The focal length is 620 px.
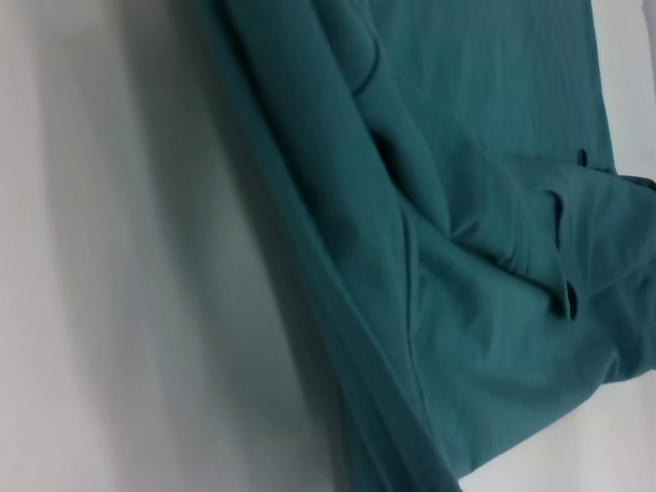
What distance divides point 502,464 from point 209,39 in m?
0.273

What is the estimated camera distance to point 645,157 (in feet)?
2.409

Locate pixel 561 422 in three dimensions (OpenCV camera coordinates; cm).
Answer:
(16.3, 11.8, 42.8)

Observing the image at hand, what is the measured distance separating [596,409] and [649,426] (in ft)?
0.548

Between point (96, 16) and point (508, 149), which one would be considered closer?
point (96, 16)

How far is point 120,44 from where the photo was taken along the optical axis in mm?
194

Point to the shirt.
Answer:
(461, 256)

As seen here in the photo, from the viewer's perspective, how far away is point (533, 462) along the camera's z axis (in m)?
0.387

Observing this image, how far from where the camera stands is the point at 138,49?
0.653ft

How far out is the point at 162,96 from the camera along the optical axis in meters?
0.205

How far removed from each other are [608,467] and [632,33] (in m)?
0.524

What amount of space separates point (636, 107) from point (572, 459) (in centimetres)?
45.9

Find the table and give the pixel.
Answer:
(124, 256)

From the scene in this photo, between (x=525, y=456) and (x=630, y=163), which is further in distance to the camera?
(x=630, y=163)

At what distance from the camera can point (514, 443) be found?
0.349 metres

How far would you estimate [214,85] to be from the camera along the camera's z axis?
22.3cm

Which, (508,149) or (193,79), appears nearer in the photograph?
(193,79)

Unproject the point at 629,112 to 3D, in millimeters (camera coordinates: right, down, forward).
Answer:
(340, -152, 695)

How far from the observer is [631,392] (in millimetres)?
575
